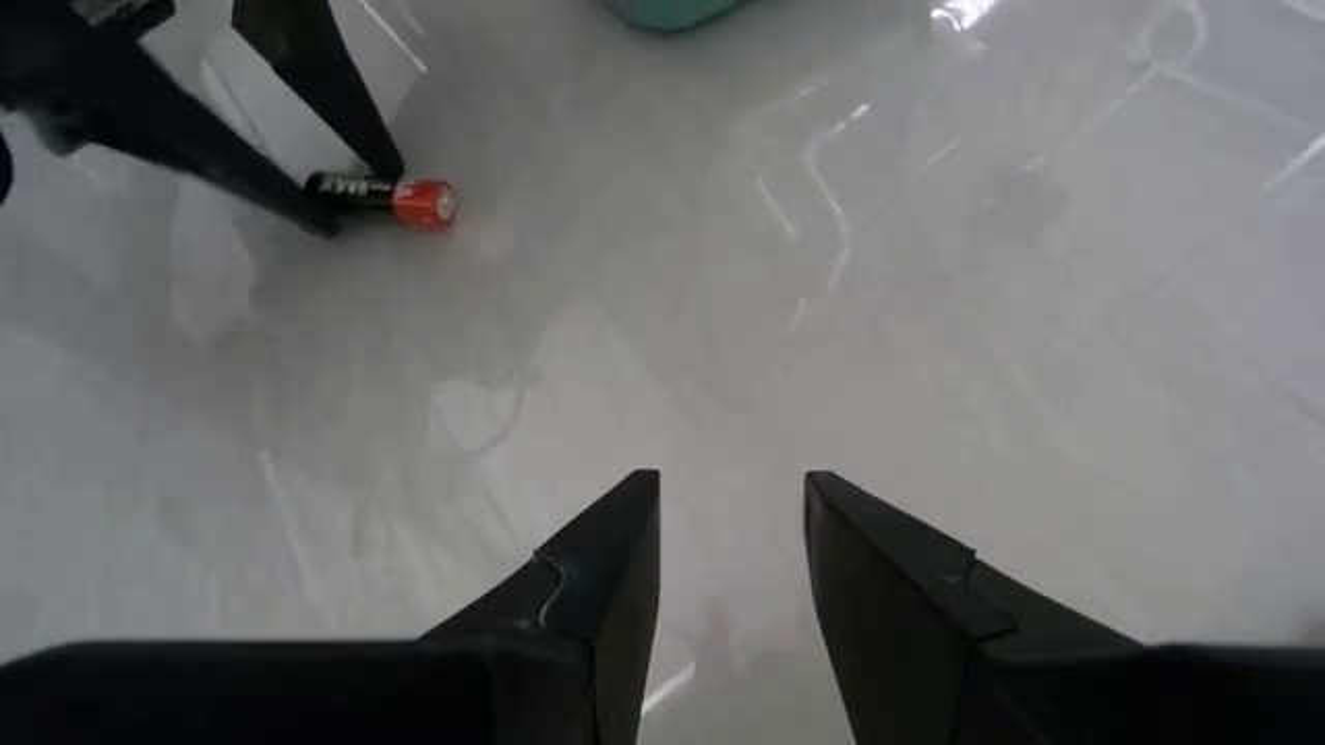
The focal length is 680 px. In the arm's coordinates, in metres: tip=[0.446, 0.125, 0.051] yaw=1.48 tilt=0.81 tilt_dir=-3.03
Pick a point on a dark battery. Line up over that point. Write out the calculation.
Dark battery: pixel (417, 199)
Going straight down, the gripper lands at: (761, 551)
Offset right in the picture ~ -0.101 m
Offset up in the picture ~ 0.109 m
Picture right, in the arm's axes = (cos(yaw), sin(yaw)) = (cos(1.48), sin(1.48)) = (0.091, 0.996)
Picture up, in the arm's axes = (-sin(yaw), cos(yaw)) = (-0.996, 0.091)
Move = offset right * picture right + offset up * picture up = -0.101 * (0.091, 0.996) + 0.109 * (-0.996, 0.091) = (-0.118, -0.091) m
Goal = tip + move = (0.446, 0.125) + (-0.118, -0.091) = (0.328, 0.034) m
Distance to move = sqrt((-0.118)**2 + (-0.091)**2) = 0.149 m
Lined up already (within 0.02 m)? 0.149 >= 0.02, so no
